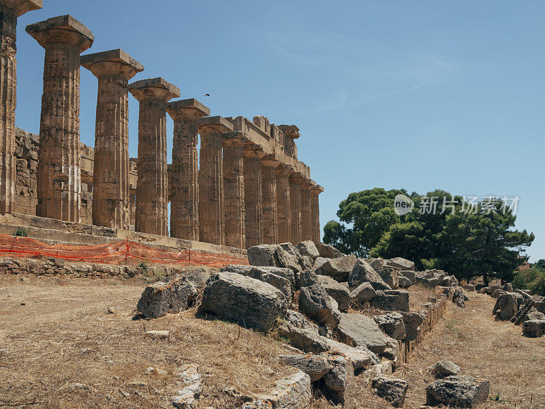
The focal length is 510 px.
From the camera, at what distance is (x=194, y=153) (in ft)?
75.9

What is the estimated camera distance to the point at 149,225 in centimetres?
2003

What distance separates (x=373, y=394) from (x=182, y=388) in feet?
12.5

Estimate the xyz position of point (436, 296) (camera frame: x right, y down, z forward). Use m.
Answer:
(6.63, 3.71, 20.66)

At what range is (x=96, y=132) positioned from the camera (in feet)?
60.0

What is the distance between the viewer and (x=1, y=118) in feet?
46.8

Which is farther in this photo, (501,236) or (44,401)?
(501,236)

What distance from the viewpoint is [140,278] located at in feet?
49.9

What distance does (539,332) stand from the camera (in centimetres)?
1505

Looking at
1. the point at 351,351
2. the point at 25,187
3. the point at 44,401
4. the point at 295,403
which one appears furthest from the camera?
the point at 25,187

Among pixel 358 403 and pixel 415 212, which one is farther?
pixel 415 212

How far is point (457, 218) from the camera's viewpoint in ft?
129

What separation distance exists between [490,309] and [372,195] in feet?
109

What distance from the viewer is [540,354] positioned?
40.5 feet

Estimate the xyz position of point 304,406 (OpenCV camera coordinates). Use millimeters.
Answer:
(360, 2249, 5684)

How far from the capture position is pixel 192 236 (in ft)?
73.7

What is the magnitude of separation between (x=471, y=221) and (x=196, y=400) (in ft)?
123

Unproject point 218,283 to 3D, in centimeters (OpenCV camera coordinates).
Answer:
(-76, 111, 717)

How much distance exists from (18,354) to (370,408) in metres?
4.54

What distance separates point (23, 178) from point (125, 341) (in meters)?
17.6

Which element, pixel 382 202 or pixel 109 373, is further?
pixel 382 202

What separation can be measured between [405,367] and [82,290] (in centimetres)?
735

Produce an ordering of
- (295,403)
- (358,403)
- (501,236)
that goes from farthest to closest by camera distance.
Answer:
(501,236) → (358,403) → (295,403)
